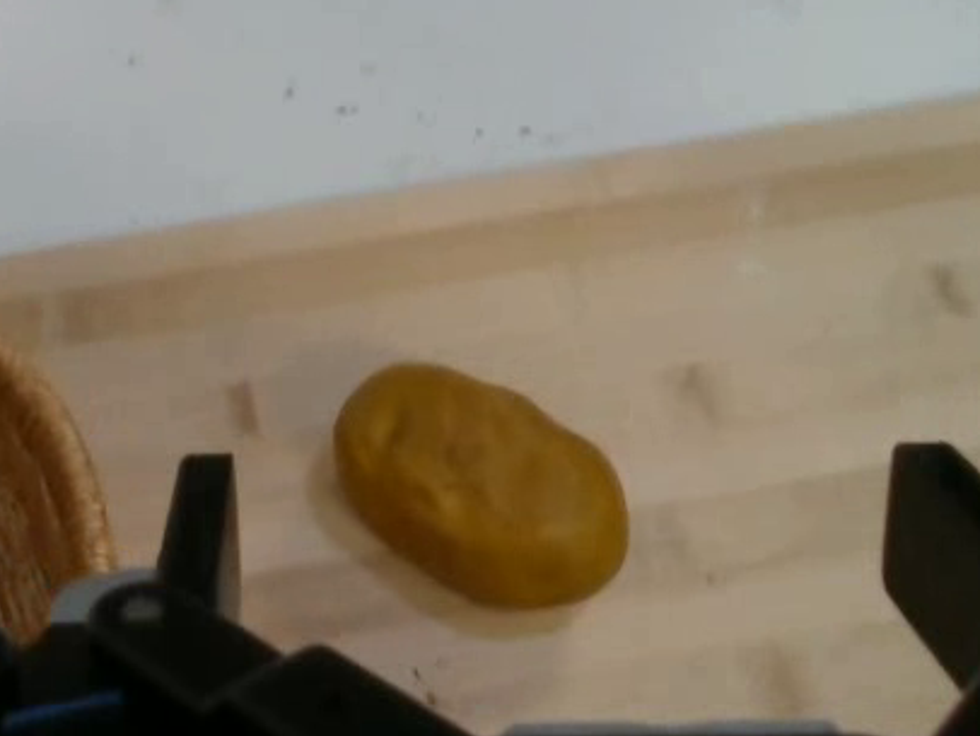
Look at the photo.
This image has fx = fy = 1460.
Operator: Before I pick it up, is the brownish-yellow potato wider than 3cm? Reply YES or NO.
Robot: YES.
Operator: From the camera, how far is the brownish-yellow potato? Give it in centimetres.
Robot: 41.9cm.
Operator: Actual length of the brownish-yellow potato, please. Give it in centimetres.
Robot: 9.2cm.
